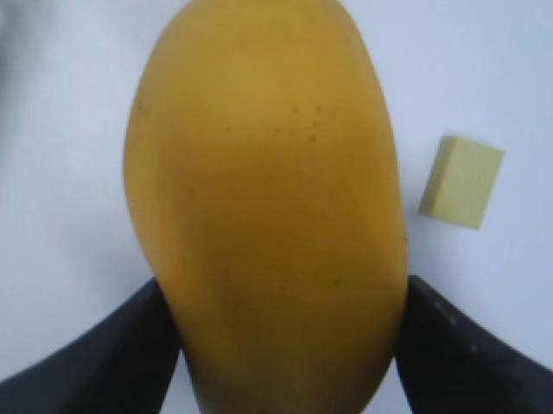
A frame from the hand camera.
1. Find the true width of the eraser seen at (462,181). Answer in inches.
0.9in
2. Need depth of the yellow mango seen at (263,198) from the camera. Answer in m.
0.075m
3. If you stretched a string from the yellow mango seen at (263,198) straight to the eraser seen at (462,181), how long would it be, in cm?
11.5cm
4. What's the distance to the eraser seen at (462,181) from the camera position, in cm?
16.4cm
